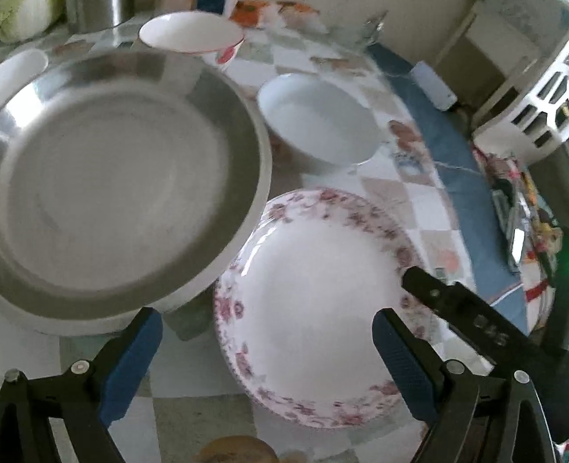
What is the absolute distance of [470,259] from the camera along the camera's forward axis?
29.4 cm

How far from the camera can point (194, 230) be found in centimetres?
16.9

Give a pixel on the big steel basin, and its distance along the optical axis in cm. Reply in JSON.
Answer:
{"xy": [112, 202], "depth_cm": 15.5}

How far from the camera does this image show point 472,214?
0.338 metres

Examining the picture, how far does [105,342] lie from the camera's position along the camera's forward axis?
0.141 metres

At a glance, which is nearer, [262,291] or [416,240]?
[262,291]

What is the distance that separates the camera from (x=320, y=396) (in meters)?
0.166

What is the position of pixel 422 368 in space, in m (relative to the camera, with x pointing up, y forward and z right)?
(-0.042, 0.069, 0.044)

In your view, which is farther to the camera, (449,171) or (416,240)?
(449,171)

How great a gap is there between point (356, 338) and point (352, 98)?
8.76 inches

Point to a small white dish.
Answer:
[2, 87]

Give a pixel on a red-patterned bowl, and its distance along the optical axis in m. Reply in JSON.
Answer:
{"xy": [192, 36], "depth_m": 0.248}

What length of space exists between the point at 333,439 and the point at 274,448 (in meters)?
0.046

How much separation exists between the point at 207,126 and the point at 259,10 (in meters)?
0.312

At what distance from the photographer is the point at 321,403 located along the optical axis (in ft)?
0.527

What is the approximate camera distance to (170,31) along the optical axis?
0.230 meters

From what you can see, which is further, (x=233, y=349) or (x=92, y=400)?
(x=233, y=349)

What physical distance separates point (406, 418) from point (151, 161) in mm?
297

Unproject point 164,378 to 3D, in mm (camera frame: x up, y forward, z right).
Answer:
(-97, 146, -77)

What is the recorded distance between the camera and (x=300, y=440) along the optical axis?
0.151m
